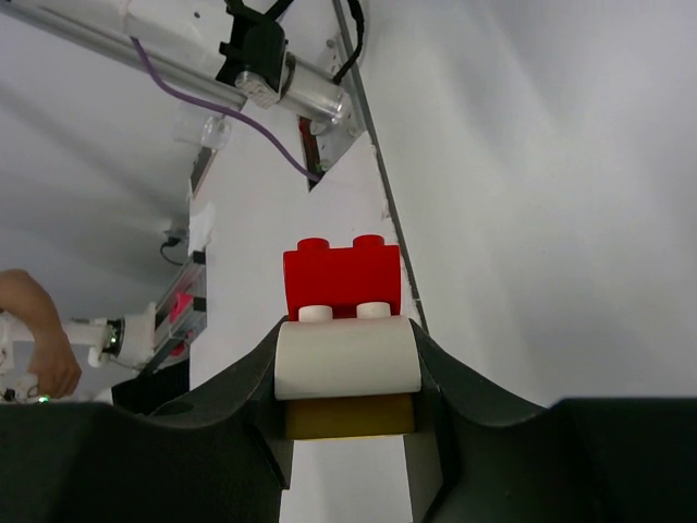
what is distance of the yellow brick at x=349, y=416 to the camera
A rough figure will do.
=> About 10 centimetres.
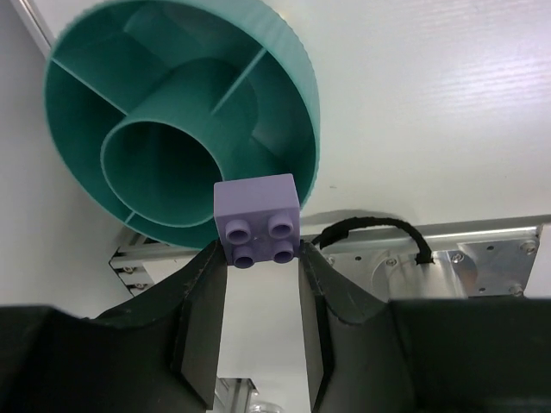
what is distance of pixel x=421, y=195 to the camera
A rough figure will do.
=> About 29 centimetres.
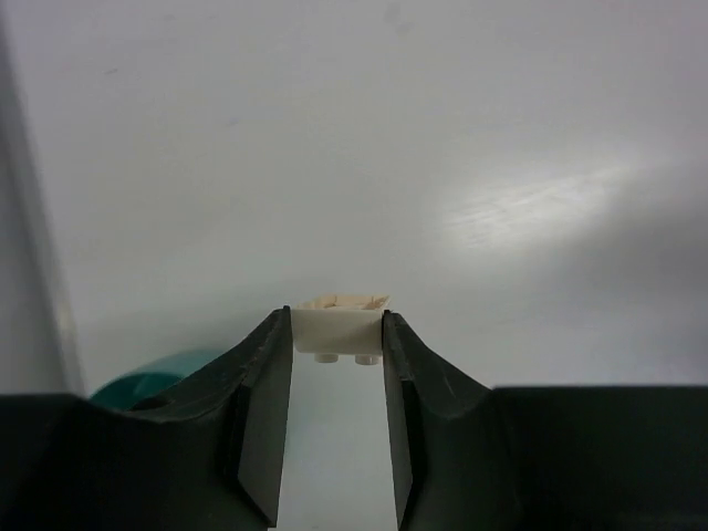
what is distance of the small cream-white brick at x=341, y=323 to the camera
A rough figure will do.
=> About 14 centimetres.
